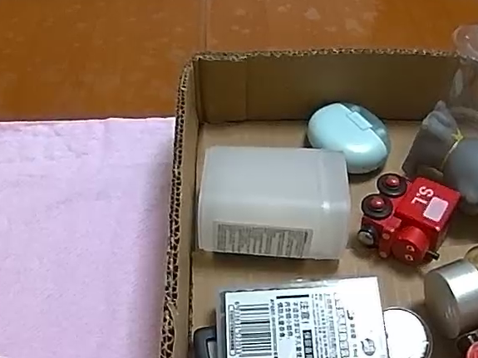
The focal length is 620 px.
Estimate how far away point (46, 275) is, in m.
0.37
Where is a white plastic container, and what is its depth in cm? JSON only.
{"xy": [273, 203], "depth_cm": 32.9}
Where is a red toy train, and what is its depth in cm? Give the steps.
Position in the image: (411, 218)
Opposite edges: (362, 201), (445, 234)
Span in the image = √((445 − 362)² + (234 − 201)²) = 89 px
Physical span ≈ 5.2 cm
Depth = focal length × physical span / span in the image = 620 × 5.2 / 89 = 36.2 cm
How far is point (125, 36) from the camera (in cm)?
51.9
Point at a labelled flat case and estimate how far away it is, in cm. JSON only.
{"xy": [303, 339], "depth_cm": 30.4}
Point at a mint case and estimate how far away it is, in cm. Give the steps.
Position in the image: (348, 137)
Opposite edges: (313, 112), (386, 160)
Span in the image = √((386 − 313)² + (160 − 112)²) = 87 px
Physical span ≈ 5.8 cm
Depth = focal length × physical span / span in the image = 620 × 5.8 / 87 = 41.3 cm
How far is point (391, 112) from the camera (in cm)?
42.5
